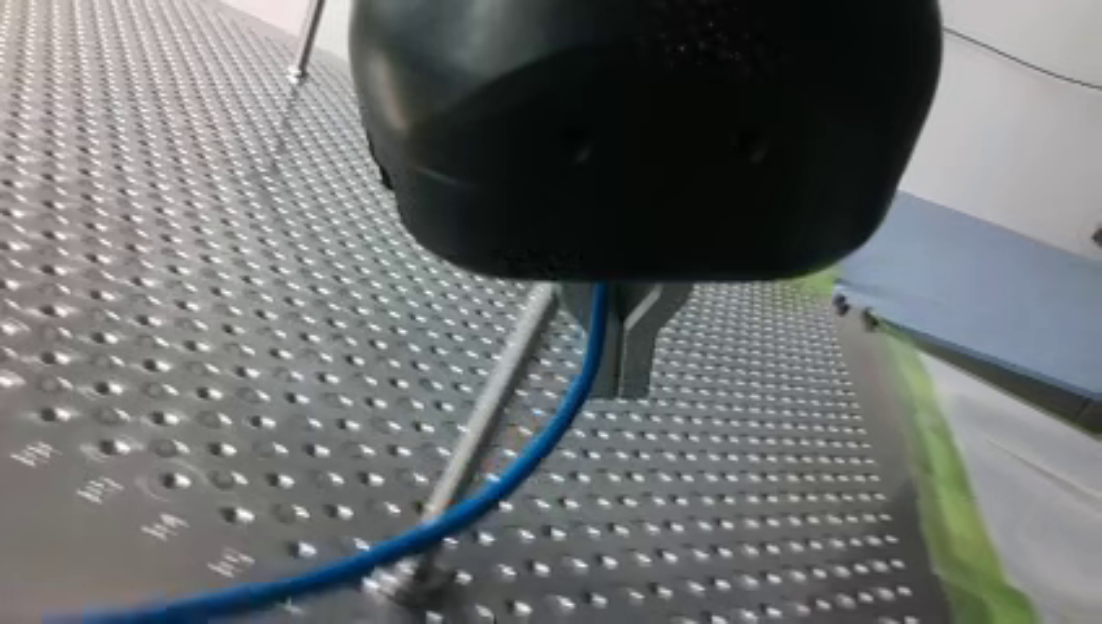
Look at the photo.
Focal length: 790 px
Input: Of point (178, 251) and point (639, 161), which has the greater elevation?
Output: Point (639, 161).
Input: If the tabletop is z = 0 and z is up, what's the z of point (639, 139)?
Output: 14.5cm.
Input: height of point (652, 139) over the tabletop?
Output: 14.5cm.
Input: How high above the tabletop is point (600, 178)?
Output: 13.9cm.
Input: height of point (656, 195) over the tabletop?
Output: 14.0cm.
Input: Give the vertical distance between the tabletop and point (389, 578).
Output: 0.0cm.
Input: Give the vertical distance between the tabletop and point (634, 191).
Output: 14.0cm.
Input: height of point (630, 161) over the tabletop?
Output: 14.2cm.
